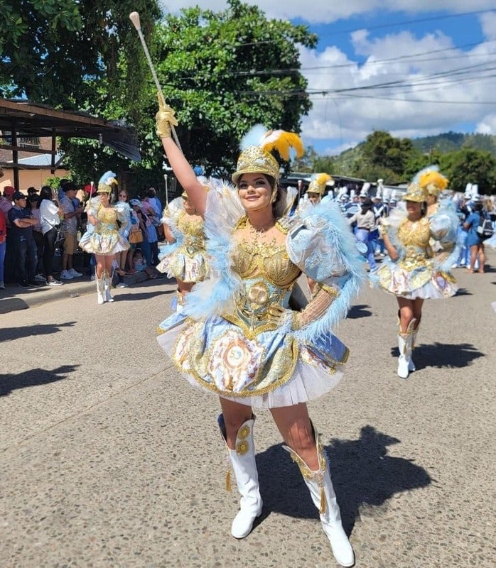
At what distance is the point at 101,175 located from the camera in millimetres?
20094

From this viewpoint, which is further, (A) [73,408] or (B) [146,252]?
(B) [146,252]

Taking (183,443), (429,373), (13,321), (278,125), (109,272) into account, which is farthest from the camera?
(278,125)

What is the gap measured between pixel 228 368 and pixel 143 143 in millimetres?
17116

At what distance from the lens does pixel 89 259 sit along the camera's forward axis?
41.9ft

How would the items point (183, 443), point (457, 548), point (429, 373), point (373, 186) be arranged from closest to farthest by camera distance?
point (457, 548) < point (183, 443) < point (429, 373) < point (373, 186)

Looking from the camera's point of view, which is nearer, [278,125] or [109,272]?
[109,272]

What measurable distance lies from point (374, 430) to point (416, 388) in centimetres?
119

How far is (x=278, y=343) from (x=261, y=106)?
17352mm

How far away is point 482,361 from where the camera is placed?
6262mm

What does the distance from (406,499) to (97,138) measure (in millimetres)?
11694

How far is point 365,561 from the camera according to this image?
8.64ft

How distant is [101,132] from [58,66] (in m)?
1.75

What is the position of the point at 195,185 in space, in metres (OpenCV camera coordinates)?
(-0.27, -0.50, 2.84)

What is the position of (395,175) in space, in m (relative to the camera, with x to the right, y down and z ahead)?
(16.90, -12.50, 64.19)

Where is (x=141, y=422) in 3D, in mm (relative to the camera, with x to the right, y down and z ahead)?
(-790, 1028, 4164)

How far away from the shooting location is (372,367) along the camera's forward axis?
579 cm

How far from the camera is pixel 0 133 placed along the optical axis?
54.1 feet

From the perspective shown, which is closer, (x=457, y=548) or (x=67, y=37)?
(x=457, y=548)

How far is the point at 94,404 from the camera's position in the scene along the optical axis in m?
4.53

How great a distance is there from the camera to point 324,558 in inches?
104

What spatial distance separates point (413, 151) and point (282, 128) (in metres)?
54.3

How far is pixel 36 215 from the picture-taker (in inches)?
431
